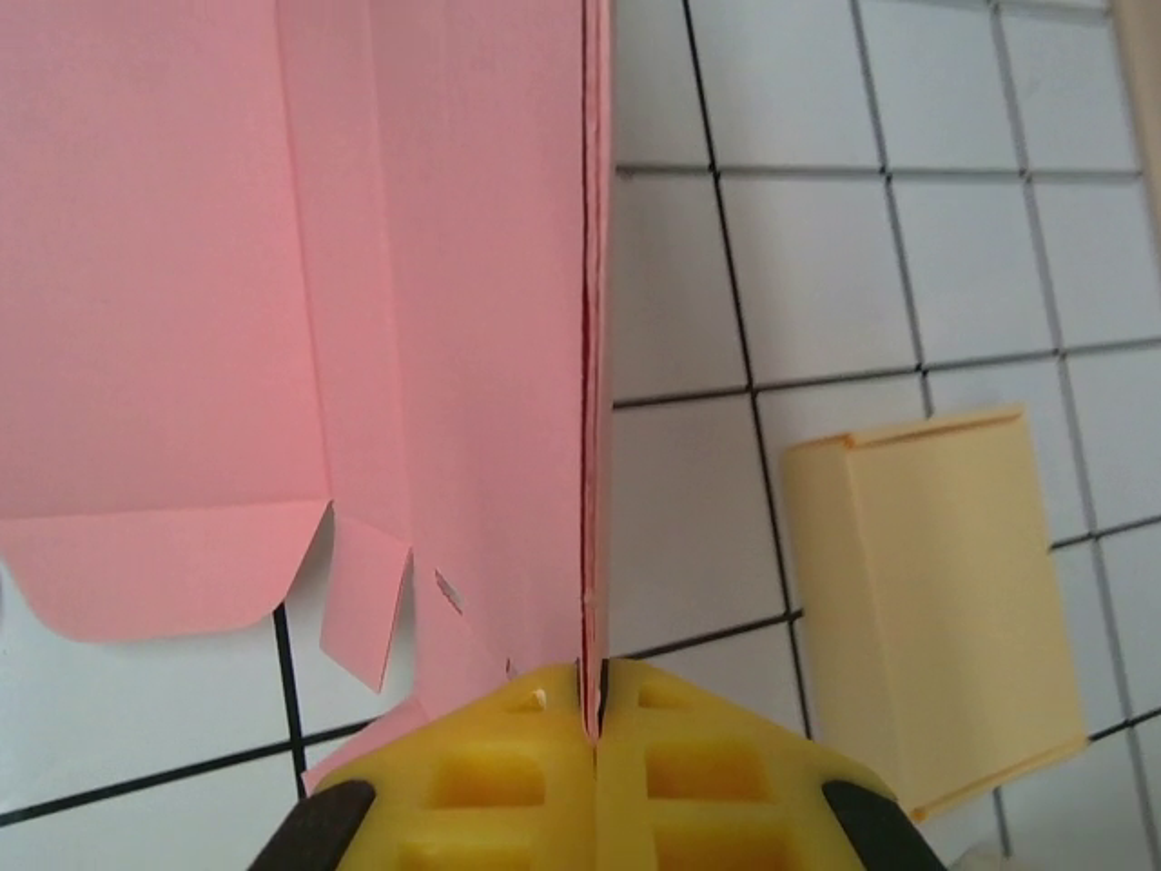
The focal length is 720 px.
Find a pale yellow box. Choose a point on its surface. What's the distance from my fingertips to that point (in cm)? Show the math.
Where the fingertips would meet: at (595, 707), depth ≈ 9.3 cm
Pale yellow box: at (936, 636), depth ≈ 28.3 cm
Forward = object depth − fingertip depth = 28.3 − 9.3 = 19.0 cm
Right of the fingertips ≈ 14.0 cm
Down from the fingertips ≈ 4.2 cm
Total distance = √(forward² + right² + down²) = √(19.0² + 14.0² + 4.2²) = 24.0 cm
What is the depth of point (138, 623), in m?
0.197
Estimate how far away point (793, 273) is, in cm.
32.9
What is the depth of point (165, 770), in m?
0.223
